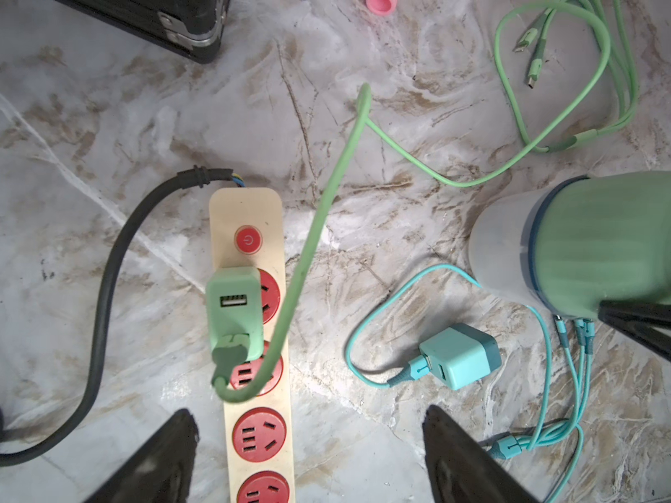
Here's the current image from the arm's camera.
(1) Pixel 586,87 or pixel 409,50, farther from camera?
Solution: pixel 586,87
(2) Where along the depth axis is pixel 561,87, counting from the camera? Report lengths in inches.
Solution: 11.1
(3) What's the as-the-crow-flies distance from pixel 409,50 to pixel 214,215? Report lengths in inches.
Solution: 7.6
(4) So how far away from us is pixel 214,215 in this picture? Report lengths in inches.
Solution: 6.7
